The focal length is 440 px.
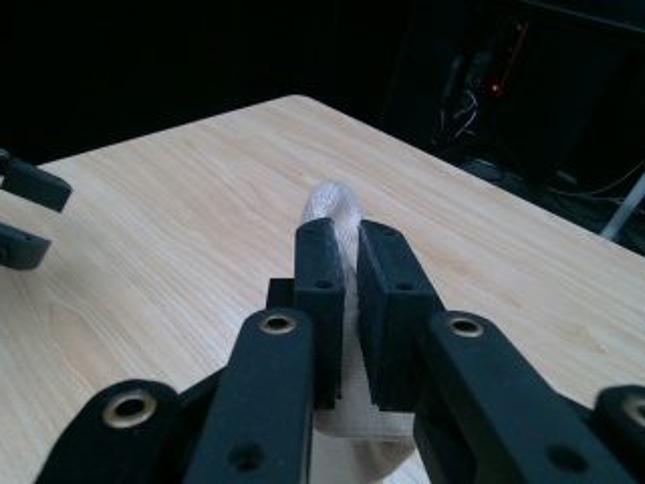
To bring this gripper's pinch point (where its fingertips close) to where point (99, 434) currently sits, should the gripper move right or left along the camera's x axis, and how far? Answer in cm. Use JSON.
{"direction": "left", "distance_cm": 3.2}

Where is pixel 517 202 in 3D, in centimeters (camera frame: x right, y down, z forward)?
(22.5, -4.6, 51.4)

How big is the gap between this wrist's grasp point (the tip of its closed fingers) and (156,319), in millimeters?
243

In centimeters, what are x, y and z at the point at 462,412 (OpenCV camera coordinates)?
(1.9, 2.3, 5.8)

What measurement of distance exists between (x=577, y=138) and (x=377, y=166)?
1215 mm

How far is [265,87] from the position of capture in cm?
141.2

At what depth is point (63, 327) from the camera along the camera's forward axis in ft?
0.980

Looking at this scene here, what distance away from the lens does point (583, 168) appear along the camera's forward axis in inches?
74.32

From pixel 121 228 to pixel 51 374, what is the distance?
151 millimetres

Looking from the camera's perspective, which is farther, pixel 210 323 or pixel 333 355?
pixel 210 323

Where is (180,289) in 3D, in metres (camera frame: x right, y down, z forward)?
(-0.112, 0.037, 0.341)

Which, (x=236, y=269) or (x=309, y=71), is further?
(x=309, y=71)

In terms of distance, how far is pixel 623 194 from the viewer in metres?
1.738

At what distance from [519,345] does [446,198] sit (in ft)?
0.666

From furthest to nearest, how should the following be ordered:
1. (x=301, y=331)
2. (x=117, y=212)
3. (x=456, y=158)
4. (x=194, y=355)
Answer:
(x=456, y=158), (x=117, y=212), (x=194, y=355), (x=301, y=331)

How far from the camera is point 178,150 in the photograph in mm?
506

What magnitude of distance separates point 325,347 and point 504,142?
196.5cm

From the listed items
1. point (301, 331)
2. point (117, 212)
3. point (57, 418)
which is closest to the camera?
point (301, 331)

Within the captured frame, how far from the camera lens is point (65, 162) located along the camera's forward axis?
0.458m

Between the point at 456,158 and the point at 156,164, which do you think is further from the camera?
the point at 456,158

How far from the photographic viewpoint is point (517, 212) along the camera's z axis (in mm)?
495

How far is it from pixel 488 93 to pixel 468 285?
5.627 ft

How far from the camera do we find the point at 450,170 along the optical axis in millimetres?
553

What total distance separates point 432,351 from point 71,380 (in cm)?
27.6

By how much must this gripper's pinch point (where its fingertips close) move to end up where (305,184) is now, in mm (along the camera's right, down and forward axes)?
(-25, -70, 372)

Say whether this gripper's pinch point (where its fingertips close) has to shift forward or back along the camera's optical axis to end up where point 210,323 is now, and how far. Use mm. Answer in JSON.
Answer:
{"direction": "forward", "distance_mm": 206}

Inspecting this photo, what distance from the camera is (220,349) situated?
0.994ft
